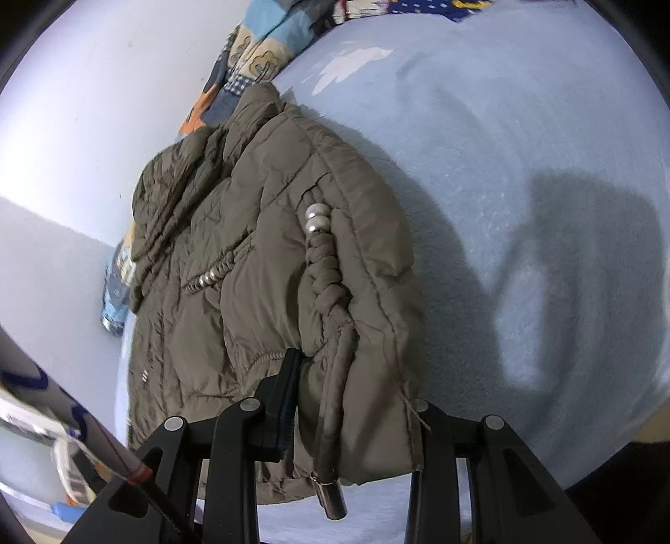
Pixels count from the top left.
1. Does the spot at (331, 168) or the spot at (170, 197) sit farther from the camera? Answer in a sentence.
Between the spot at (331, 168) and the spot at (170, 197), the greater distance from the camera belongs to the spot at (170, 197).
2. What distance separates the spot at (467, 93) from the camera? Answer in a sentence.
Seen from the camera, the spot at (467, 93) lies at a depth of 0.115 m.
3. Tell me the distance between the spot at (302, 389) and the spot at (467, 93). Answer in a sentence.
The Euclidean distance from the spot at (302, 389) to the spot at (467, 93) measures 0.197 m.
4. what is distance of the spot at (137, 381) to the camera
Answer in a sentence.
Along the camera's viewing axis, the spot at (137, 381) is 0.327 m out.
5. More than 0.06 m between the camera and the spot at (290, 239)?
yes
